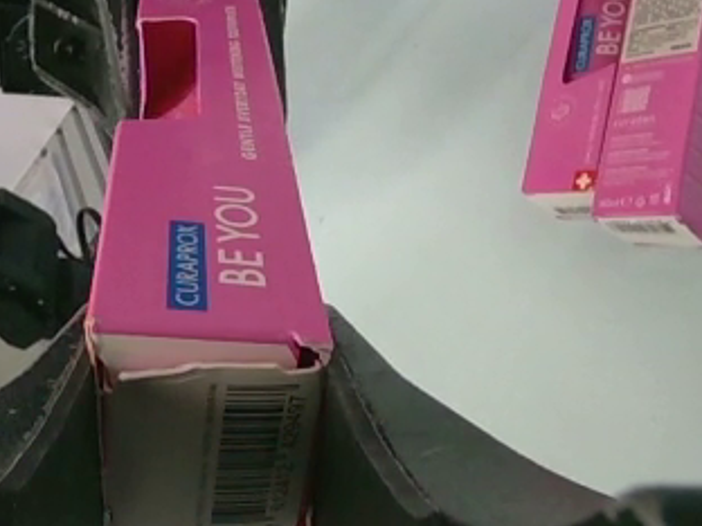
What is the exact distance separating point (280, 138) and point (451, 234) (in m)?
0.33

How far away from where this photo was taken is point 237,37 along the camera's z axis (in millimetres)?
201

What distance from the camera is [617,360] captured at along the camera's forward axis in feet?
1.30

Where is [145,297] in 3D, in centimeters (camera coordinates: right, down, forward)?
(-2.7, 0.5, 11.5)

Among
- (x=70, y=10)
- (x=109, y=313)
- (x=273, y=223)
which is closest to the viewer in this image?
(x=109, y=313)

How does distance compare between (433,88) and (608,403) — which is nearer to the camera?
(608,403)

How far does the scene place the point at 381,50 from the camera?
0.58 m

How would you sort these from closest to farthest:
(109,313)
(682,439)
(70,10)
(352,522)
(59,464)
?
(352,522) < (59,464) < (109,313) < (70,10) < (682,439)

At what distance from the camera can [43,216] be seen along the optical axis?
601 mm

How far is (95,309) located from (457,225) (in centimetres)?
38.2

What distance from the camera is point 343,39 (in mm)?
609

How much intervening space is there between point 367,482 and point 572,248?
371mm

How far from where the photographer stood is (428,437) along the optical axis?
8.9 centimetres

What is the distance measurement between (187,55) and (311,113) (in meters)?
0.41

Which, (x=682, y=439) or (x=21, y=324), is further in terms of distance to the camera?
(x=21, y=324)

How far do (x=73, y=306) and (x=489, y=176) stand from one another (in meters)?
0.31

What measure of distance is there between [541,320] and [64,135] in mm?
607

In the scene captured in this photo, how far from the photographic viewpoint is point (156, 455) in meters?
0.09

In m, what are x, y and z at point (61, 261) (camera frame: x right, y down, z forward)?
(-0.209, 0.000, 0.617)

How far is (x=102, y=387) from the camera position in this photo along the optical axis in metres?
0.10

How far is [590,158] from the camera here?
1.313 feet

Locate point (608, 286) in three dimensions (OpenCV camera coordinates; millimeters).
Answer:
(113, 10, 411)

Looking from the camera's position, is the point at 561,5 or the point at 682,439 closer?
the point at 682,439
